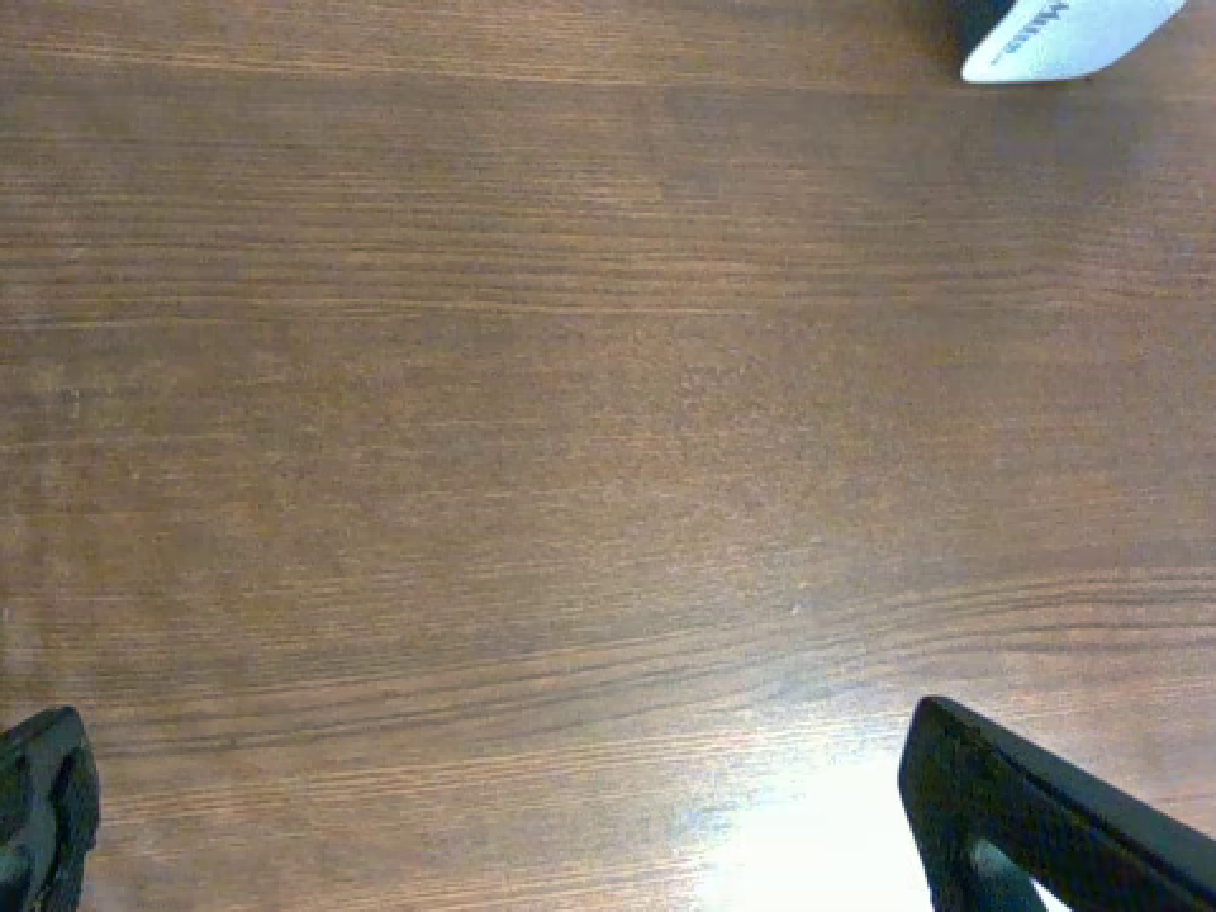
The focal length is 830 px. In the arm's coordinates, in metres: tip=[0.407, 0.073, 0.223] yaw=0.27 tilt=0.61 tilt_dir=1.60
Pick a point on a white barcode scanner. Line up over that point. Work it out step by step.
White barcode scanner: pixel (1034, 39)
Spot straight below the gripper: (405, 619)
Gap right in the picture ≈ 0.277 m
Gap up in the picture ≈ 0.261 m
Picture right, in the arm's axes = (cos(yaw), sin(yaw)) = (cos(0.27), sin(0.27)) = (0.964, 0.267)
Picture up, in the arm's axes = (-sin(yaw), cos(yaw)) = (-0.267, 0.964)
Move = gap right × picture right + gap up × picture up = 0.277 × (0.964, 0.267) + 0.261 × (-0.267, 0.964) = (0.197, 0.326) m
Goal = tip + move = (0.407, 0.073) + (0.197, 0.326) = (0.604, 0.399) m
Length of the move = √(0.197² + 0.326²) = 0.381 m
Already lined up (within 0.02 m)? 0.381 ≥ 0.02, so no
